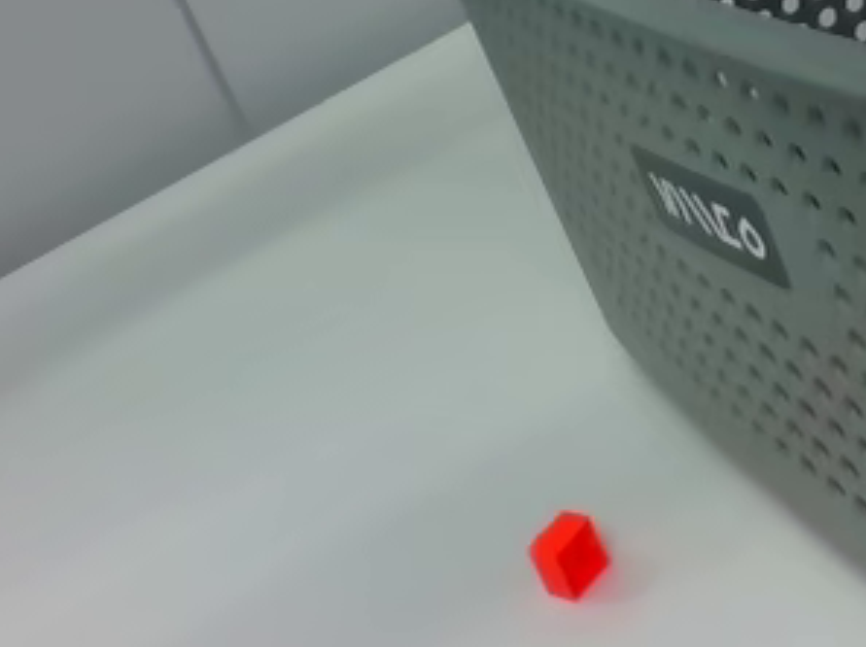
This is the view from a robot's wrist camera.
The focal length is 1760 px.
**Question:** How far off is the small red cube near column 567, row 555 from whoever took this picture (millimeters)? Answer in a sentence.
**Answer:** The distance between the lens and the small red cube near column 567, row 555 is 415 millimeters.

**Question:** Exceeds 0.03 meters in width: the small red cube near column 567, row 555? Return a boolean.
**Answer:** False

